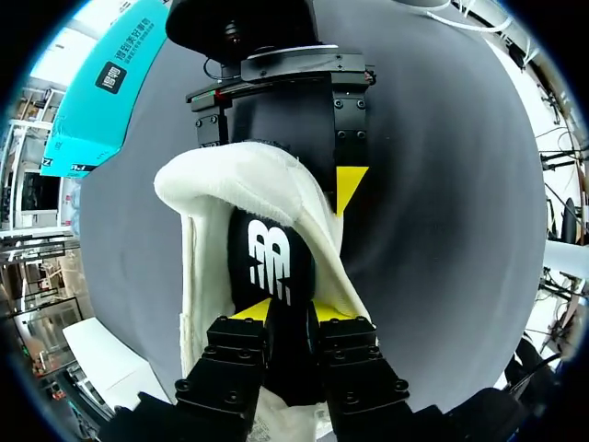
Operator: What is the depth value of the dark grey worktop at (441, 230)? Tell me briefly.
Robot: Somewhere near 13.5 cm.
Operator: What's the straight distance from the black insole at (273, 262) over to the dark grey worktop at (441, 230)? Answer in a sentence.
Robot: That's roughly 14.5 cm.
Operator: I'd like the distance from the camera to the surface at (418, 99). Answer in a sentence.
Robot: It's 13.1 cm away.
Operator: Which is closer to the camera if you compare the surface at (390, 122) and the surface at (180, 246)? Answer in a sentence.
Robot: The surface at (390, 122) is closer.
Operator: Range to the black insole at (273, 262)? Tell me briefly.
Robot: About 12.9 cm.
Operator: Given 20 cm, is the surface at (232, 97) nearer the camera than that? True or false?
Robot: True
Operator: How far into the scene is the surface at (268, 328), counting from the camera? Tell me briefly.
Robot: Roughly 8.7 cm.
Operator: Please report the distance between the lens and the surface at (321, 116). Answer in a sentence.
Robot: The depth is 15.2 cm.
